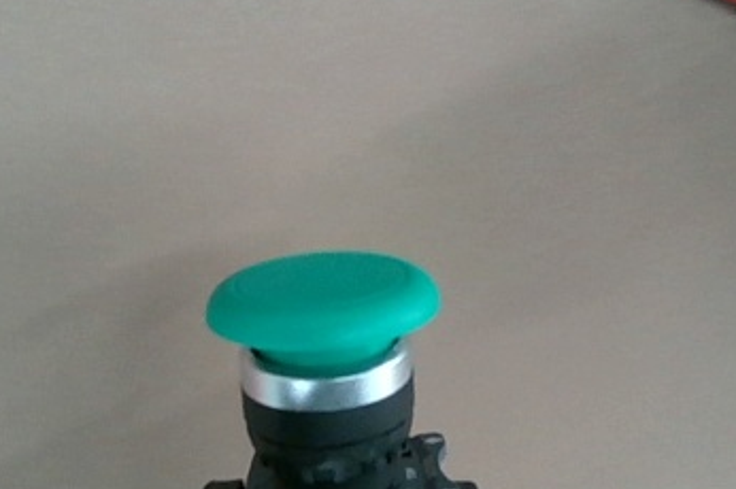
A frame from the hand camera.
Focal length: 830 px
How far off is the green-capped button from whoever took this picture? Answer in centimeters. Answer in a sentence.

The z-distance from the camera to the green-capped button is 13.3 cm.

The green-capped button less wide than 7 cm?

Yes

